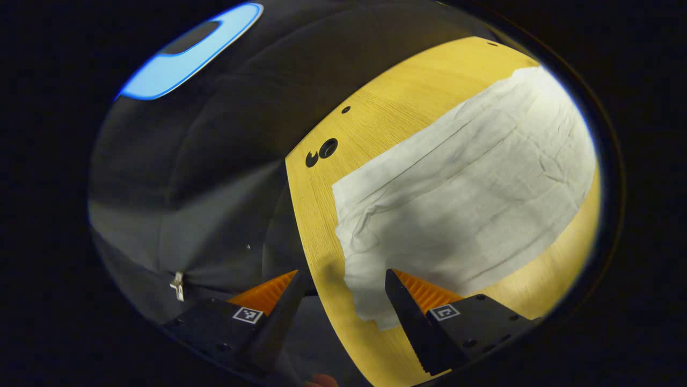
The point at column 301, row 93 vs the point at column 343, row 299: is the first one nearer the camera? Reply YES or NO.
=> NO.
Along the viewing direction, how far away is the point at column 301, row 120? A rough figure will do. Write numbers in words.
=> Forty centimetres.
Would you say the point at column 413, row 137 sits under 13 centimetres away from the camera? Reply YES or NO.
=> NO.
